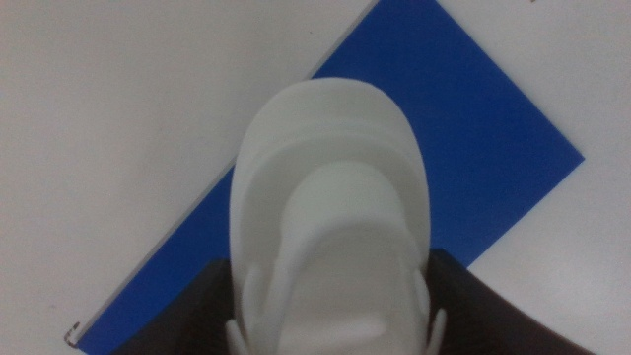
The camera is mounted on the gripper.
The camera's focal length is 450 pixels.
How far back from the lens is the spot at (264, 34)? I need it in meters. Number only. Answer: 0.162
The spot at (493, 309) and the spot at (10, 149): which is further from the camera? Answer: spot at (10, 149)
I'd like the distance from the camera to the spot at (171, 67). I need it in meters. Number only. Answer: 0.164
Need depth of the spot at (386, 232) from the camera. I need it in meters. Number only. Answer: 0.108
Need depth of the spot at (248, 296) from the camera. I need it in meters. Number only. Answer: 0.095
Can you measure the spot at (56, 62) to the spot at (248, 296)? I need it in meters. Number only. Answer: 0.126
how far away is the spot at (56, 62) from the camera in this shot
I need it in meters. Number only. Answer: 0.164
